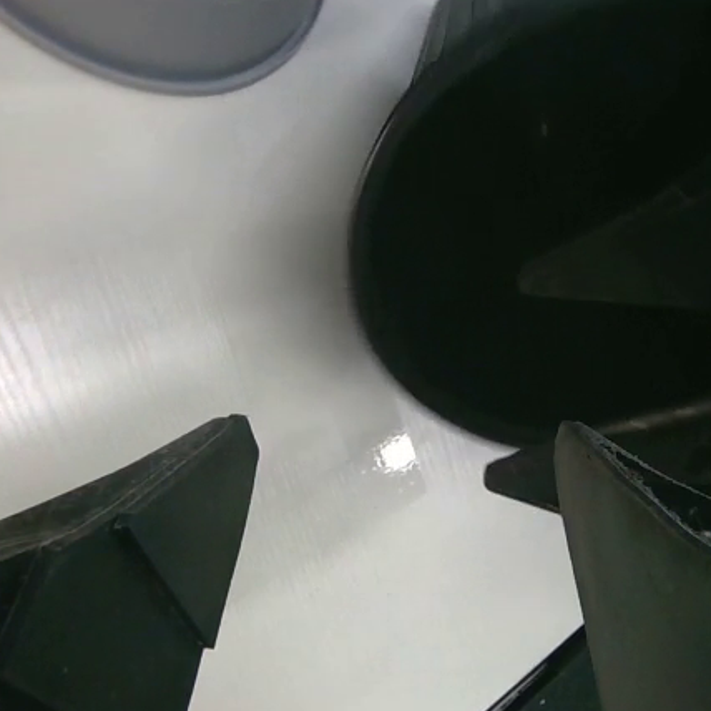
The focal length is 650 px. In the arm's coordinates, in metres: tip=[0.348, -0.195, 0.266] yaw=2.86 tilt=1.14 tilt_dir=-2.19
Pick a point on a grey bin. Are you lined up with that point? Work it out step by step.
Grey bin: pixel (186, 25)
Where the gripper would land, going straight down: (146, 442)
Error right in the image: about -0.001 m
Error up in the image: about 0.231 m
Image right, in the arm's axes = (cos(yaw), sin(yaw)) = (cos(2.86), sin(2.86)) = (-0.961, 0.278)
Image up, in the arm's axes = (-sin(yaw), cos(yaw)) = (-0.278, -0.961)
Move = error right * image right + error up * image up = -0.001 * (-0.961, 0.278) + 0.231 * (-0.278, -0.961) = (-0.063, -0.222) m
New position = tip + move = (0.348, -0.195) + (-0.063, -0.222) = (0.285, -0.417) m
Length of the move = sqrt((-0.063)^2 + (-0.222)^2) = 0.231 m
Lined up (within 0.02 m)? 0.231 >= 0.02, so no
